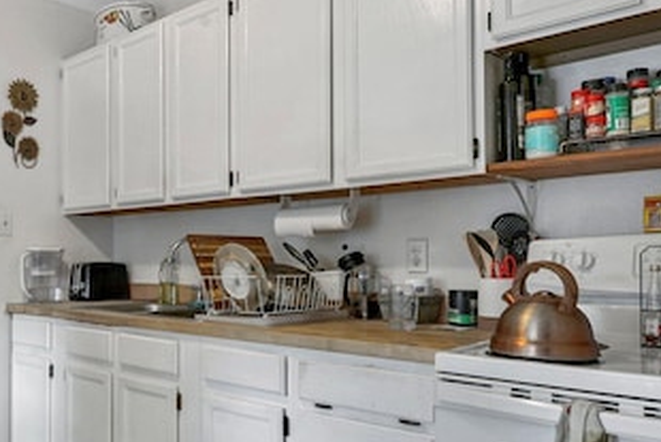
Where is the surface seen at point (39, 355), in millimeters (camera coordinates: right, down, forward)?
(-1313, 605, 2681)

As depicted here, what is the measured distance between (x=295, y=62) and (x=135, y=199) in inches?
39.5

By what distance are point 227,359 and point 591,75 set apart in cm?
134

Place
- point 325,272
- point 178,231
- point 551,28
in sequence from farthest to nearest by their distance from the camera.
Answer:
point 178,231, point 325,272, point 551,28

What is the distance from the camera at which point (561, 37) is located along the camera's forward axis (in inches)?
76.3

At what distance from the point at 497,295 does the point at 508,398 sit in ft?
2.37

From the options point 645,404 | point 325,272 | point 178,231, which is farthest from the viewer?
point 178,231

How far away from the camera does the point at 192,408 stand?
2058 millimetres

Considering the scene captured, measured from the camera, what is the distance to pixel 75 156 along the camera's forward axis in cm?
308

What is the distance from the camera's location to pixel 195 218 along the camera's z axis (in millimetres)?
3062

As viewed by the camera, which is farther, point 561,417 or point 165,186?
point 165,186

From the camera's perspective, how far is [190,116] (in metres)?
2.62

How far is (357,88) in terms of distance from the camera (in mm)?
2162

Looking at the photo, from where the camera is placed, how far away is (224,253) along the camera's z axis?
2.24m

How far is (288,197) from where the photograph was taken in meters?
2.58

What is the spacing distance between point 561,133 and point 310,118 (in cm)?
76

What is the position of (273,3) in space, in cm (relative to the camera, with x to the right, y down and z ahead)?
(-22, -77, 238)

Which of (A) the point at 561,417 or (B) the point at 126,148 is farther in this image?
(B) the point at 126,148

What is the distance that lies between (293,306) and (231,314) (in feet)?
0.80

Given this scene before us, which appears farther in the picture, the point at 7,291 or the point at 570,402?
the point at 7,291

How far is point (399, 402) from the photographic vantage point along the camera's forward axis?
163 centimetres

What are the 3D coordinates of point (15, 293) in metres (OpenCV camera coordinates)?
(-1.53, 0.35, 2.89)

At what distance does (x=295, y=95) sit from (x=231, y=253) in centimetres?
59
